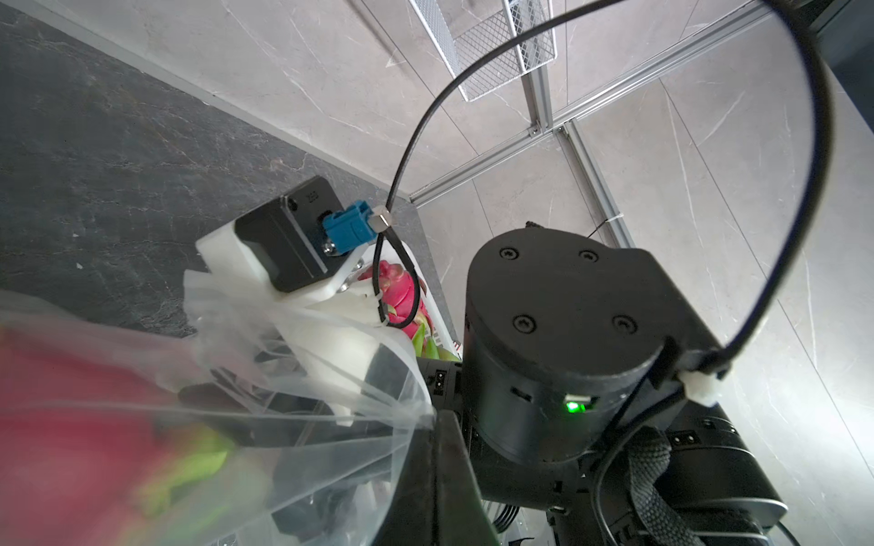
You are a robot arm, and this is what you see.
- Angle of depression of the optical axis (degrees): 21
